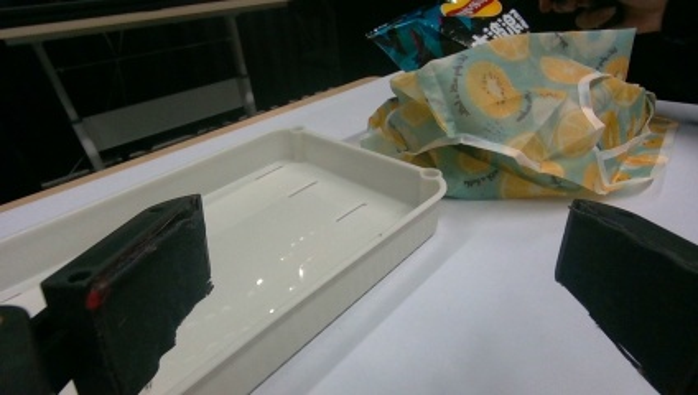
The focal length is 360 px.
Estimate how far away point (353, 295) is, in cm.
21.7
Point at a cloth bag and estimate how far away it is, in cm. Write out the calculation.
Position in the image: (525, 124)
Edges: (512, 37), (518, 198)
Span in the image = sqrt((518 - 512)^2 + (198 - 37)^2) = 161 px
Actual span: about 12.8 cm
Depth = focal length * actual span / span in the image = 360 * 12.8 / 161 = 28.6 cm
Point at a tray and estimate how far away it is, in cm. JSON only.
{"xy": [313, 214], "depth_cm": 30.9}
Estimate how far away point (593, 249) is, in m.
0.081
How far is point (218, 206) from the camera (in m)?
0.332
